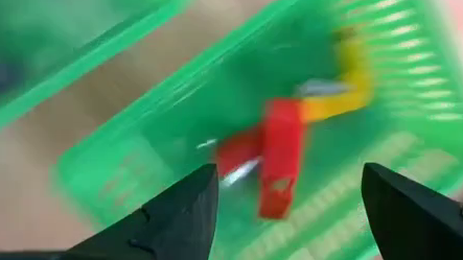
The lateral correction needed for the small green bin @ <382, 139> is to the right.
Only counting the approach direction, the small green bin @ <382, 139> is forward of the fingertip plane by 0.086 m.
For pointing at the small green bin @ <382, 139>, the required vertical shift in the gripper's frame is down.
